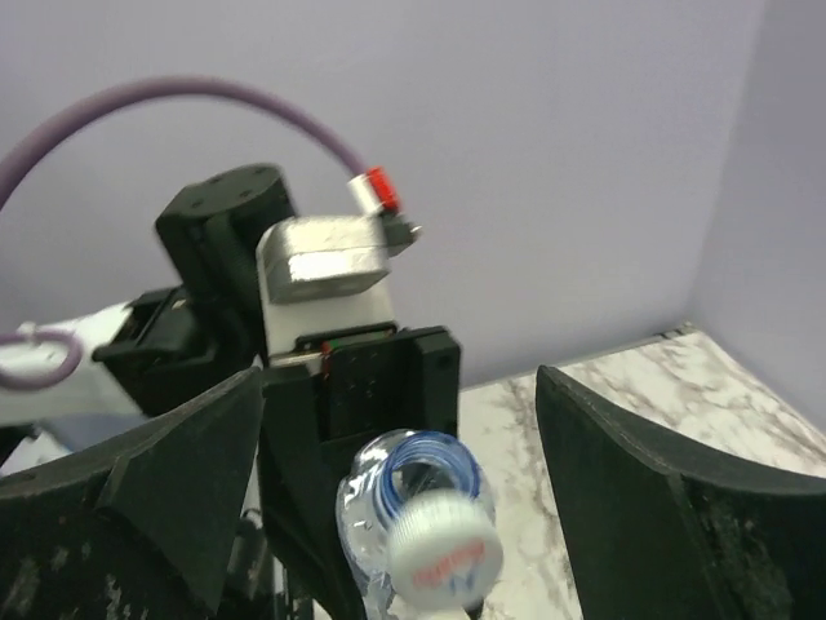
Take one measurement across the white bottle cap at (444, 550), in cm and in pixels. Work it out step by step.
Real span ≈ 3.4 cm
Edges: (387, 550), (502, 550)
Apparent span = 502 - 387 = 115 px
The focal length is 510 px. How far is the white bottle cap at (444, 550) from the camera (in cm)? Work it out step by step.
Distance = focal length × real span / apparent span = 510 × 3.4 / 115 = 15.1 cm
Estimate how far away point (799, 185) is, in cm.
65.3
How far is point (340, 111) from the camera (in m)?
0.566
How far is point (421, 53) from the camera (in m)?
0.554
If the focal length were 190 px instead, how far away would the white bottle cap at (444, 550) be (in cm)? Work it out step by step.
Distance = focal length × real span / apparent span = 190 × 3.4 / 115 = 5.6 cm
